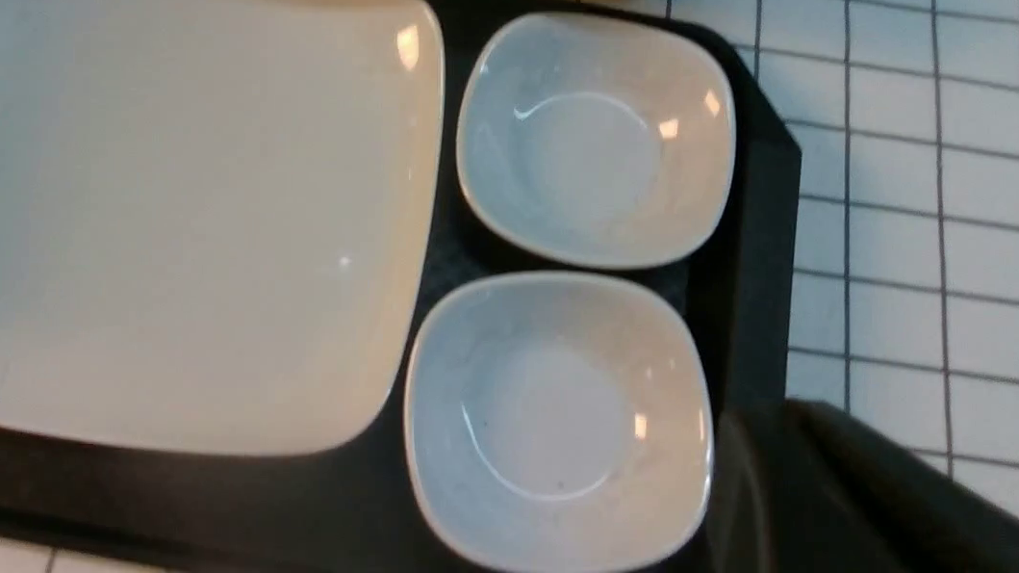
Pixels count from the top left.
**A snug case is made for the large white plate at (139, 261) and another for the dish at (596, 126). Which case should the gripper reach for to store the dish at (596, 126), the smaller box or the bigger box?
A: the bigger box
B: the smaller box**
B

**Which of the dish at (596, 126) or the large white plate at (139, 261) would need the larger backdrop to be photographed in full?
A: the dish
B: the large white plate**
B

